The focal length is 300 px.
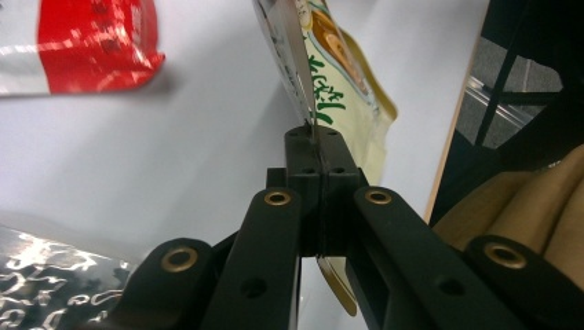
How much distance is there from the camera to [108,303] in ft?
0.426

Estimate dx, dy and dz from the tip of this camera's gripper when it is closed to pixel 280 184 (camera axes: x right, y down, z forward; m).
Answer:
(-0.009, 0.011, -0.009)

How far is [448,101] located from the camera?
25.1cm

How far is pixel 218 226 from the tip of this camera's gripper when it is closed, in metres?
0.086

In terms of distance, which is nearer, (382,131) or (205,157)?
(205,157)

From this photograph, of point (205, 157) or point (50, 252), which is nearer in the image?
point (50, 252)

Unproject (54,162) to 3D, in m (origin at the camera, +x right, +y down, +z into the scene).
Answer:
(-0.127, -0.001, 0.158)

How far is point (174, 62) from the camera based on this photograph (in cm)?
19.6

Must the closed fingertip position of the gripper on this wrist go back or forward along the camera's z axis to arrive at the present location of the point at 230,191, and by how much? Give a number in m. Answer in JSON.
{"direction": "forward", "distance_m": 0.070}

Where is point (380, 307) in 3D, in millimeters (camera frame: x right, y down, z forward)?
(21, 33, 69)

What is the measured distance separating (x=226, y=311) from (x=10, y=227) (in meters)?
0.157

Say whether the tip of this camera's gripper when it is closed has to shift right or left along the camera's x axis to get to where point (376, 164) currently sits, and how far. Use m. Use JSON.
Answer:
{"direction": "right", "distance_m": 0.054}

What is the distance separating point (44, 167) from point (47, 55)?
6.1cm

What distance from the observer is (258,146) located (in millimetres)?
192

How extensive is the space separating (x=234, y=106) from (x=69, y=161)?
3.84 inches

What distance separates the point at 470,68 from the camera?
0.273 m

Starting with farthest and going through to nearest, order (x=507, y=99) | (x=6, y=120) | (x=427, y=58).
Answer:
1. (x=507, y=99)
2. (x=427, y=58)
3. (x=6, y=120)

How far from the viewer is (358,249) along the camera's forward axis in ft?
0.264

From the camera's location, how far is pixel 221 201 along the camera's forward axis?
17.4 centimetres

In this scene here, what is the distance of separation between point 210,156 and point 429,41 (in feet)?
0.728

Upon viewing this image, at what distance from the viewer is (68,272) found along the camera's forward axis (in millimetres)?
133

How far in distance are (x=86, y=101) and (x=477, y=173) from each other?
36.1 cm

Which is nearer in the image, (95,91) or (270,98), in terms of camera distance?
(95,91)

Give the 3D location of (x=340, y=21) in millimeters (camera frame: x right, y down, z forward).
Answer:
(41, -120, 248)

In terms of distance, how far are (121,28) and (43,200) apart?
103mm

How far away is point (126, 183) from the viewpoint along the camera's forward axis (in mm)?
164

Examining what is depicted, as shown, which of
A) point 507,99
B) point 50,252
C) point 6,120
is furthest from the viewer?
point 507,99
